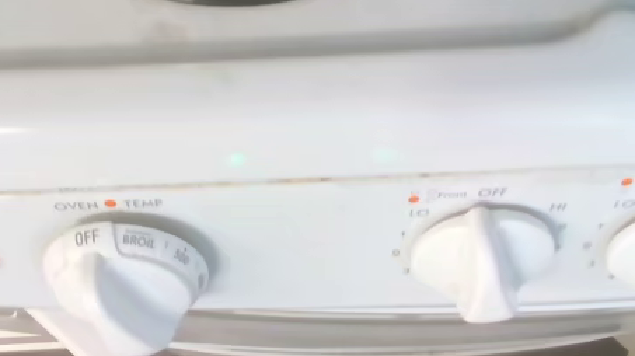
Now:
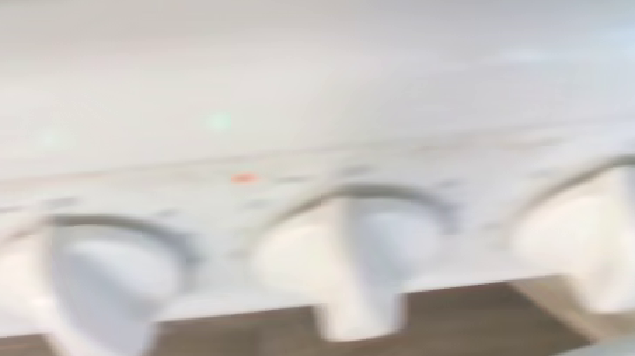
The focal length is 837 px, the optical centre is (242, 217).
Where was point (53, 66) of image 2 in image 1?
[544, 93]
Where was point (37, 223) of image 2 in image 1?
[469, 206]
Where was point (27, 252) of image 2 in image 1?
[466, 226]
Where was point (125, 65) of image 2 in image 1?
[592, 94]
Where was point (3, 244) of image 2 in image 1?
[437, 222]
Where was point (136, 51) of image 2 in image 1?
[601, 86]
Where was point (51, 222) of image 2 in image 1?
[480, 205]
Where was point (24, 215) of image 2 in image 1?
[464, 200]
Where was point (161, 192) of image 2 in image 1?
[566, 189]
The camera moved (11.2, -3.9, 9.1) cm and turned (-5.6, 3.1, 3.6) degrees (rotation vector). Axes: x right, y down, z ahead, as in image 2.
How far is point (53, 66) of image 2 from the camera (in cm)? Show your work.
Match in image 1: (544, 93)
Lens distortion: small
With the camera's turn undone = (544, 93) rotated by (5.6, -3.1, -3.6) degrees = (488, -7)
Disparity in x = 488 − 53 = 435 px
Pixels from centre = 488 − 242 = 246 px
Depth = (focal length × move right − pixels from centre × move ahead) ÷ disparity = (837 × 11.2 − 246 × 9.1) ÷ 435 = (9374.4 − 2238.6) ÷ 435 = 7135.8 ÷ 435 = 16.4 cm
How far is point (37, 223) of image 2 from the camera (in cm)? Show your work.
Match in image 1: (469, 206)
Lens distortion: small
With the camera's turn undone = (469, 206) rotated by (5.6, -3.1, -3.6) degrees = (419, 112)
Disparity in x = 419 − 37 = 382 px
Pixels from centre = 419 − 242 = 177 px
Depth = (focal length × move right − pixels from centre × move ahead) ÷ disparity = (837 × 11.2 − 177 × 9.1) ÷ 382 = (9374.4 − 1610.7) ÷ 382 = 7763.7 ÷ 382 = 20.3 cm
